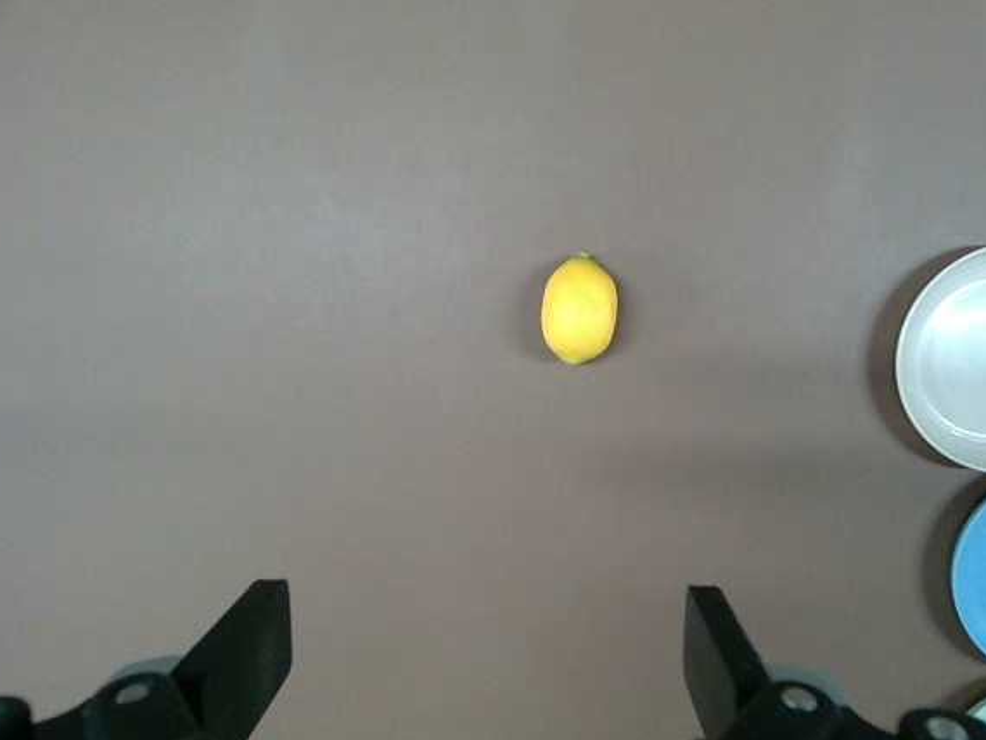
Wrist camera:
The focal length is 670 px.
Before I go further, how long is the lemon @ (582, 293) in cm? About 8.9 cm
How wide is the lemon @ (582, 293) where the fingers would close on it in cm? About 6.1 cm
What is the depth value of the lemon @ (582, 293) in cm? About 54.0 cm
